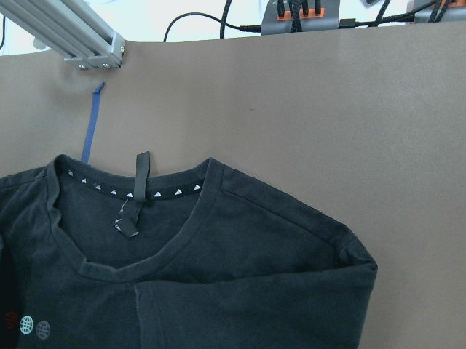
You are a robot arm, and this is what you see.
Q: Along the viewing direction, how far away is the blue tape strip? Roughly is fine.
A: 0.38 m
